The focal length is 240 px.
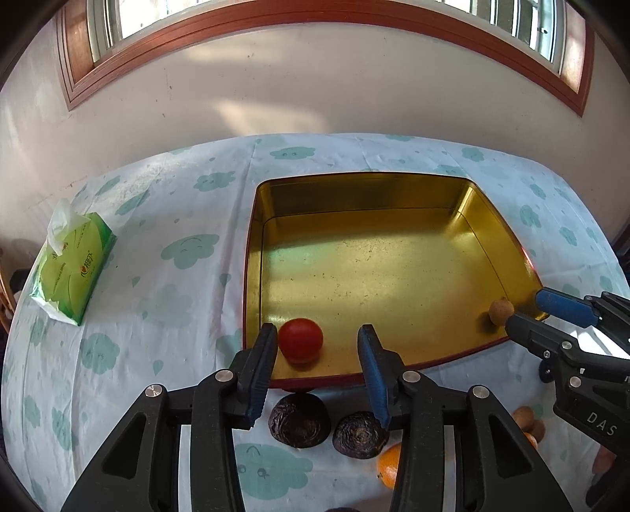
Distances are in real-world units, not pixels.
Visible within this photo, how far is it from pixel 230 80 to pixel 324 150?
287 mm

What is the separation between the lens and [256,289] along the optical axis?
0.594ft

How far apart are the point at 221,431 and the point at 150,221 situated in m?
0.306

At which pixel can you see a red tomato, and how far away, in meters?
(300, 340), 0.151 meters

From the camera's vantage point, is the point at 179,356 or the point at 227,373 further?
the point at 179,356

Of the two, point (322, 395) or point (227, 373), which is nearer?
point (227, 373)

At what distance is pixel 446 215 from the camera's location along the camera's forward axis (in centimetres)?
25.5

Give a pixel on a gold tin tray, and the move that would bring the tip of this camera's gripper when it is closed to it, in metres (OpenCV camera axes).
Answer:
(378, 197), offset (0.065, -0.107, 0.112)

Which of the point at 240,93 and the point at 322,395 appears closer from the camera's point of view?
the point at 322,395

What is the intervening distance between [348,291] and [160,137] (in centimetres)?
59.8

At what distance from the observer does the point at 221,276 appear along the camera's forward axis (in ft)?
0.692

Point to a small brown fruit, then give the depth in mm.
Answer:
(501, 311), 162 mm

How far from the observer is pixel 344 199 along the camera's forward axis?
0.241 meters

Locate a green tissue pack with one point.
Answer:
[72, 264]

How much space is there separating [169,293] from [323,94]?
1.540ft

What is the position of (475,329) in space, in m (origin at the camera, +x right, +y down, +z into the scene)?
(0.139, 0.055, 0.173)

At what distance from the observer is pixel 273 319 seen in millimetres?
185

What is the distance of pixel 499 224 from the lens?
18.9 cm

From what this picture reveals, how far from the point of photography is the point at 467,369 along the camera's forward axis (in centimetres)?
15.3

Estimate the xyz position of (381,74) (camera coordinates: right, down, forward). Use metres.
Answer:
(0.135, -0.398, 0.372)

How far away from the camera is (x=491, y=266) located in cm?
21.1
